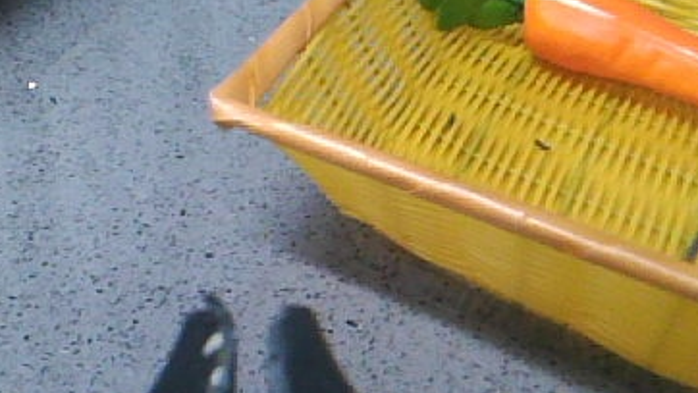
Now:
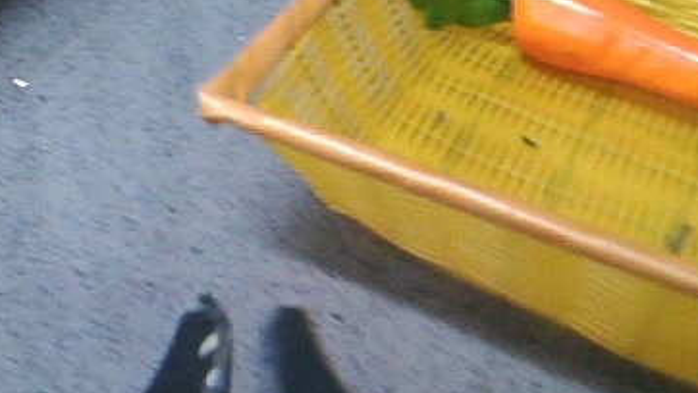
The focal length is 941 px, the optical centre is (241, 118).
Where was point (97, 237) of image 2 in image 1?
[109, 241]
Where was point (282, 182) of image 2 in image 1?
[293, 185]
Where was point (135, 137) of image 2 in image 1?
[147, 140]
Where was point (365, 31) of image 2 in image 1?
[377, 34]
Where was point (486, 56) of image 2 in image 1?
[497, 58]
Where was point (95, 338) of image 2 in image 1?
[109, 342]
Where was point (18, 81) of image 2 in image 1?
[28, 83]
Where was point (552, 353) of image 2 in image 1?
[566, 359]
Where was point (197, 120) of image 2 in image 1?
[208, 123]
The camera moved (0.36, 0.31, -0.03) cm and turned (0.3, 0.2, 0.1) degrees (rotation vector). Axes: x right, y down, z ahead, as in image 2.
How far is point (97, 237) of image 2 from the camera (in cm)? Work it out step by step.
Match in image 1: (109, 241)
Lens distortion: small
Corrected for the turn = (109, 241) rotated by (-0.3, -0.2, -0.1) degrees = (106, 246)
Parallax in x = 106 − 97 = 9 px, too small to triangulate
Estimated depth ≈ 35.5 cm
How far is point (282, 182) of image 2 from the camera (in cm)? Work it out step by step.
Match in image 1: (293, 185)
Lens distortion: small
Corrected for the turn = (293, 185) rotated by (-0.3, -0.2, -0.1) degrees = (290, 190)
Parallax in x = 290 − 282 = 8 px, too small to triangulate
Estimated depth ≈ 38.7 cm
